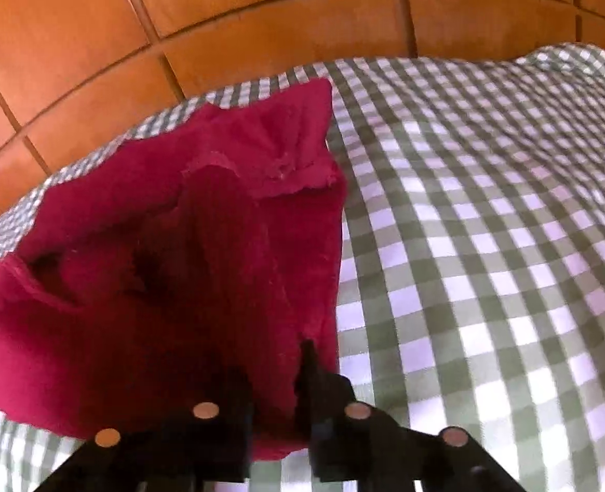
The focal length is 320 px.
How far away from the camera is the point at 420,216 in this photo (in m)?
0.192

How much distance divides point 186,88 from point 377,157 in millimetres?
401

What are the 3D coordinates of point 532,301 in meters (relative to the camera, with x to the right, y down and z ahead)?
(0.121, 0.025, 0.135)

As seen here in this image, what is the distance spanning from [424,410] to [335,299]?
7.1 cm

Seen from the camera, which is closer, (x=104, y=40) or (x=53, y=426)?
(x=53, y=426)

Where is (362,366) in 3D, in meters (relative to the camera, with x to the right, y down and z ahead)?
(0.028, 0.054, 0.138)

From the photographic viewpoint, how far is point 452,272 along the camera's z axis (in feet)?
0.526

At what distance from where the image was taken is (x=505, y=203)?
18.7cm

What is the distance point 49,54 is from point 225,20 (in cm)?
35.4

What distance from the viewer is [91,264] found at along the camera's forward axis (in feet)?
0.708

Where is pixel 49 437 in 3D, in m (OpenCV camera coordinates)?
(-0.184, 0.135, 0.148)

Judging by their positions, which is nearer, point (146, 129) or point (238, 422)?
point (238, 422)

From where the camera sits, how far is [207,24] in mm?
408

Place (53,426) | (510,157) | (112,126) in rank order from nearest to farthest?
(53,426), (510,157), (112,126)

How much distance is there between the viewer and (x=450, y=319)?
0.143 m

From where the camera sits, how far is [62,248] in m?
0.236

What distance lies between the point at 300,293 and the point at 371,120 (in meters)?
0.204

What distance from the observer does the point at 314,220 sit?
19.8cm

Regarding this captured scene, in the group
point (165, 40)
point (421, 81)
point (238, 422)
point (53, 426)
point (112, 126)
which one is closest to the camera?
point (238, 422)

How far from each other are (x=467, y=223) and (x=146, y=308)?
199 mm

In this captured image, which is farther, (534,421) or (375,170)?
(375,170)

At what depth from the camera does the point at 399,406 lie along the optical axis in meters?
0.122

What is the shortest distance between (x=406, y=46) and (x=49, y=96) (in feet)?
2.195
